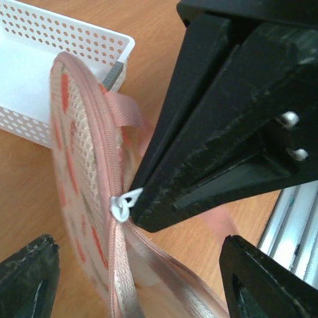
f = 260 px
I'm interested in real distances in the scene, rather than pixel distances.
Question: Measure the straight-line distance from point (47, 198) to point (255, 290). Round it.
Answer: about 32 cm

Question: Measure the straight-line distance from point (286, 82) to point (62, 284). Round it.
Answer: about 32 cm

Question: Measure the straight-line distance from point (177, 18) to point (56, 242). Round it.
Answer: about 54 cm

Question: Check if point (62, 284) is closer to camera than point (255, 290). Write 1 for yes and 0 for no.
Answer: 0

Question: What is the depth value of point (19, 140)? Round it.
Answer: about 38 cm

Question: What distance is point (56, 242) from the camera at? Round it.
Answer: about 31 cm

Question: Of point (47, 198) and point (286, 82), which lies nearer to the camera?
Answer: point (286, 82)

